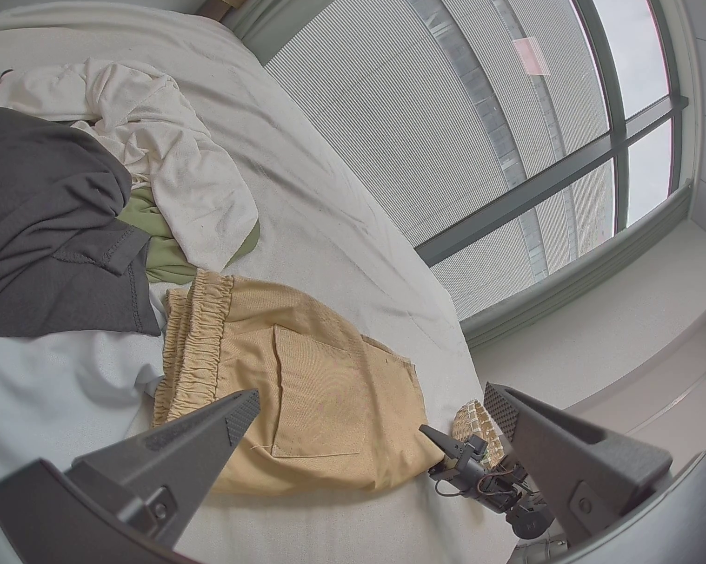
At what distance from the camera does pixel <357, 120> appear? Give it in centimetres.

100.5 centimetres

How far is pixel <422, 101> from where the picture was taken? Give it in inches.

36.8 inches

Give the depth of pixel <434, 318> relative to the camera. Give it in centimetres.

90.2 centimetres

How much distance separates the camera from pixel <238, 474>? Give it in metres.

0.133 metres

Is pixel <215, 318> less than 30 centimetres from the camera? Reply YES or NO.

YES

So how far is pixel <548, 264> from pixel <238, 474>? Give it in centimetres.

207.4 centimetres

